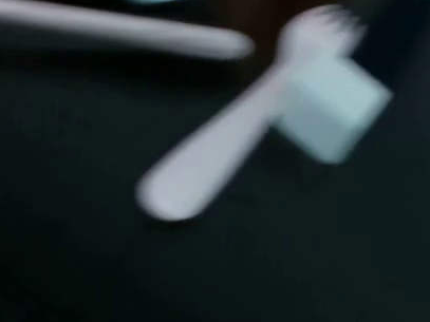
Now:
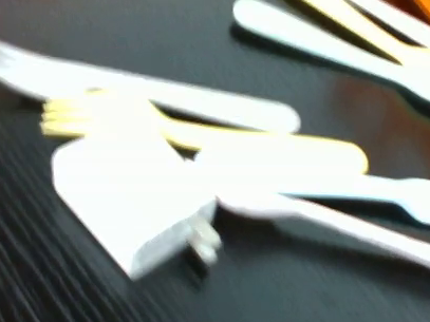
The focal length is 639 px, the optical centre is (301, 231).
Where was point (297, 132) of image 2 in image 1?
out of view
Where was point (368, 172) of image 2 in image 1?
out of view
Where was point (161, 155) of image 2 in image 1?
out of view
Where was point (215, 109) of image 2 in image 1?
out of view
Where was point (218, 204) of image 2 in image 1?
out of view
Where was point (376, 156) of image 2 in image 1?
out of view
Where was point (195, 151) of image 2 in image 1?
out of view
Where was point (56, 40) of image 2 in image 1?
out of view
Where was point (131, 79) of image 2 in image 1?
out of view
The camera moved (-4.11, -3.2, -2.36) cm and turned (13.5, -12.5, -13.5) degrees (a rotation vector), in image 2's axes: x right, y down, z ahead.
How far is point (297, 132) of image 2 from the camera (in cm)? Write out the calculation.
In image 1: out of view, so can't triangulate
Depth by eye ~ 34.3 cm
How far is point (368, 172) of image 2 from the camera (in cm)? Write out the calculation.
In image 1: out of view, so can't triangulate
Depth by eye ~ 34.6 cm
